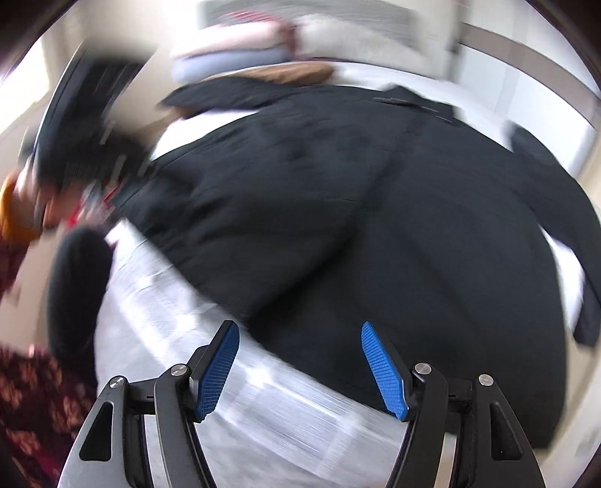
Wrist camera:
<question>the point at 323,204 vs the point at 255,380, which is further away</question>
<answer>The point at 323,204 is further away.</answer>
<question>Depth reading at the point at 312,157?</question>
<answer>Depth: 292 mm.</answer>
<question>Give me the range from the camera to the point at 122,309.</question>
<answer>Somewhere near 181 mm.</answer>
